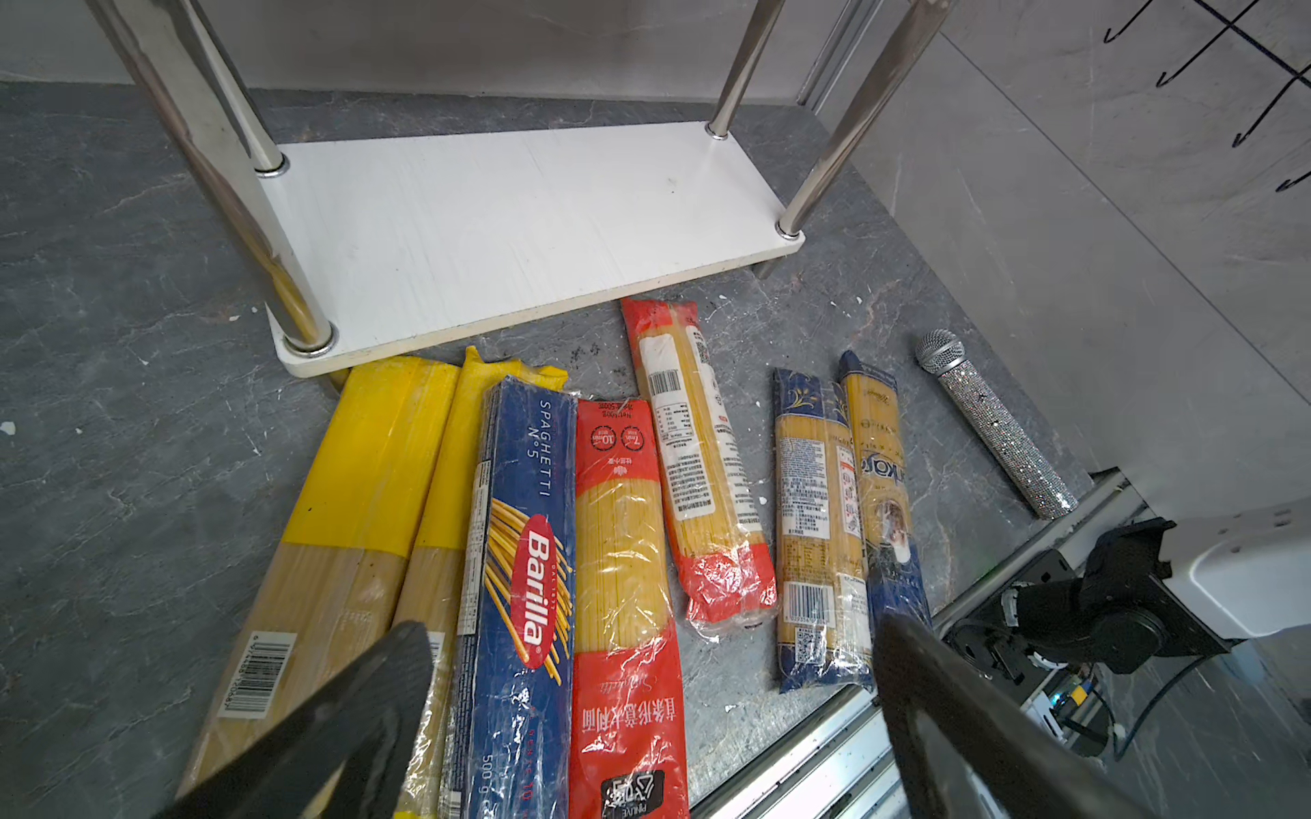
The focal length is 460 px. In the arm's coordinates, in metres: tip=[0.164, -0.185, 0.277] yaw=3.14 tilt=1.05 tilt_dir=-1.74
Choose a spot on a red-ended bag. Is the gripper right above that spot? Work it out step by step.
Red-ended bag: pixel (698, 482)
Going straight down, the gripper lands at: (545, 683)
Gap right in the picture ≈ 0.112 m
Gap up in the picture ≈ 0.135 m
Picture right, in the arm's axes = (cos(yaw), sin(yaw)) = (cos(3.14), sin(3.14)) = (-1.000, 0.002)
Picture up, in the arm's axes = (-sin(yaw), cos(yaw)) = (-0.002, -1.000)
Move = gap right × picture right + gap up × picture up = 0.112 × (-1.000, 0.002) + 0.135 × (-0.002, -1.000) = (-0.112, -0.135) m
New position = tip + move = (0.164, -0.185) + (-0.112, -0.135) = (0.052, -0.320) m
Distance to move = √((-0.112)² + (-0.135)²) = 0.175 m
Lined up (within 0.02 m)? 0.175 ≥ 0.02, so no
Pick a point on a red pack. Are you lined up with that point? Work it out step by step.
Red pack: pixel (623, 567)
Going straight down, the gripper lands at: (545, 683)
Gap right in the picture ≈ 0.050 m
Gap up in the picture ≈ 0.068 m
Picture right, in the arm's axes = (cos(yaw), sin(yaw)) = (cos(3.14), sin(3.14)) = (-1.000, 0.002)
Picture up, in the arm's axes = (-sin(yaw), cos(yaw)) = (-0.002, -1.000)
Move = gap right × picture right + gap up × picture up = 0.050 × (-1.000, 0.002) + 0.068 × (-0.002, -1.000) = (-0.050, -0.068) m
New position = tip + move = (0.164, -0.185) + (-0.050, -0.068) = (0.114, -0.253) m
Distance to move = √((-0.050)² + (-0.068)²) = 0.084 m
Lined up (within 0.02 m)? 0.084 ≥ 0.02, so no
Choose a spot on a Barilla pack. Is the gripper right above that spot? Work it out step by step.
Barilla pack: pixel (524, 567)
Going straight down, the gripper lands at: (545, 683)
Gap right in the picture ≈ -0.020 m
Gap up in the picture ≈ 0.058 m
Picture right, in the arm's axes = (cos(yaw), sin(yaw)) = (cos(3.14), sin(3.14)) = (-1.000, 0.002)
Picture up, in the arm's axes = (-sin(yaw), cos(yaw)) = (-0.002, -1.000)
Move = gap right × picture right + gap up × picture up = -0.020 × (-1.000, 0.002) + 0.058 × (-0.002, -1.000) = (0.020, -0.058) m
New position = tip + move = (0.164, -0.185) + (0.020, -0.058) = (0.184, -0.243) m
Distance to move = √(0.020² + (-0.058)²) = 0.061 m
Lined up (within 0.02 m)? 0.061 ≥ 0.02, so no
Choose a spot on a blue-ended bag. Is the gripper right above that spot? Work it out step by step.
Blue-ended bag: pixel (816, 524)
Going straight down, the gripper lands at: (545, 683)
Gap right in the picture ≈ 0.222 m
Gap up in the picture ≈ 0.111 m
Picture right, in the arm's axes = (cos(yaw), sin(yaw)) = (cos(3.14), sin(3.14)) = (-1.000, 0.002)
Picture up, in the arm's axes = (-sin(yaw), cos(yaw)) = (-0.002, -1.000)
Move = gap right × picture right + gap up × picture up = 0.222 × (-1.000, 0.002) + 0.111 × (-0.002, -1.000) = (-0.222, -0.111) m
New position = tip + move = (0.164, -0.185) + (-0.222, -0.111) = (-0.058, -0.296) m
Distance to move = √((-0.222)² + (-0.111)²) = 0.248 m
Lined up (within 0.02 m)? 0.248 ≥ 0.02, so no
